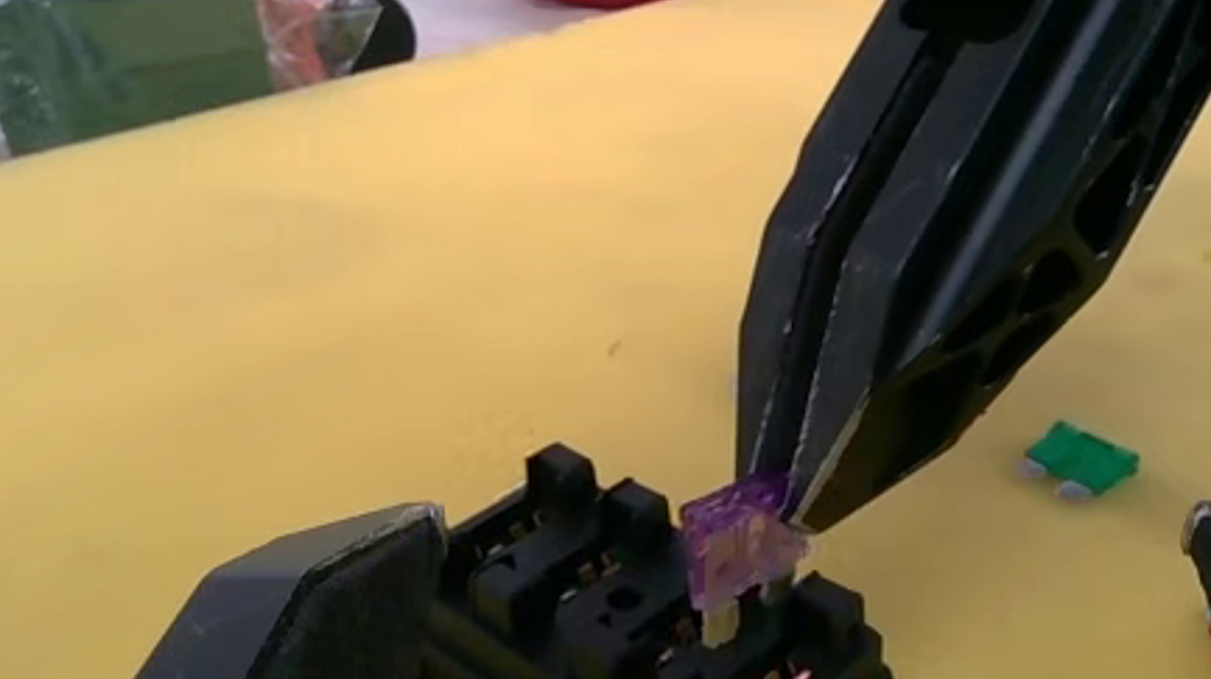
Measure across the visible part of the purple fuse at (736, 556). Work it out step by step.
Physical span ≈ 1.4 cm
Edges: (689, 577), (800, 530)
Span in pixels = √((800 − 689)² + (577 − 530)²) = 121 px
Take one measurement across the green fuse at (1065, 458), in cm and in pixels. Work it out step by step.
Physical span ≈ 1.8 cm
Edges: (1033, 444), (1120, 483)
Span in pixels = √((1120 − 1033)² + (483 − 444)²) = 95 px
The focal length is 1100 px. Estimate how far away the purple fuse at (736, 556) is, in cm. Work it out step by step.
Depth = focal length × physical span / span in pixels = 1100 × 1.4 / 121 = 12.7 cm
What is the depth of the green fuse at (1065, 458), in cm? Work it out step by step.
Depth = focal length × physical span / span in pixels = 1100 × 1.8 / 95 = 20.8 cm
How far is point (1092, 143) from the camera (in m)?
0.106
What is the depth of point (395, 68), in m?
0.518
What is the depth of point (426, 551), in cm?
10.0
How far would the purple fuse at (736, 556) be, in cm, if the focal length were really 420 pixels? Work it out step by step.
Depth = focal length × physical span / span in pixels = 420 × 1.4 / 121 = 4.9 cm
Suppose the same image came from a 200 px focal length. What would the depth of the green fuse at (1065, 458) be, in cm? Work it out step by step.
Depth = focal length × physical span / span in pixels = 200 × 1.8 / 95 = 3.8 cm
